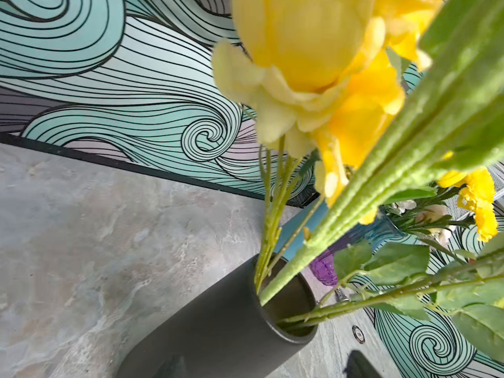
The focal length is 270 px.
Question: If x were measured rightward from the left edge, which of the leaf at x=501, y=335 and the image centre would have the higher x, the centre or the object?
A: the centre B: the object
Answer: B

Question: Which side of the leaf do I put my fingers on to slide it farther from the gripper, right or left, in the camera view?
A: right B: left
Answer: B

